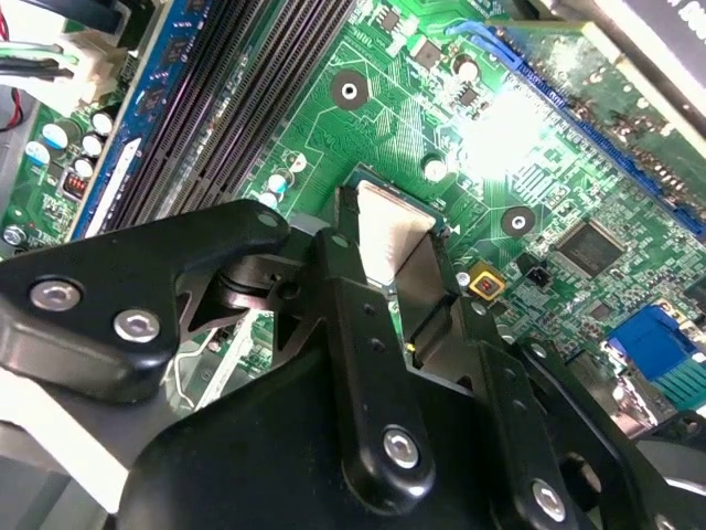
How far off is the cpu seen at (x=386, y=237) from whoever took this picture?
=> Roughly 16 cm.
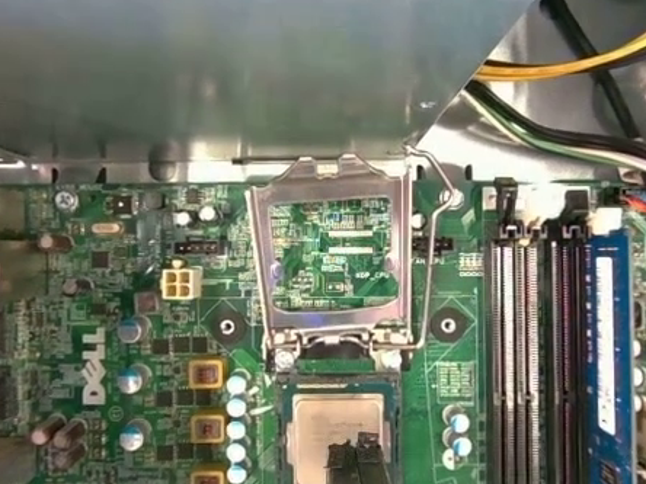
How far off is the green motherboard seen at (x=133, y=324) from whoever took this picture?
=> Roughly 19 cm.
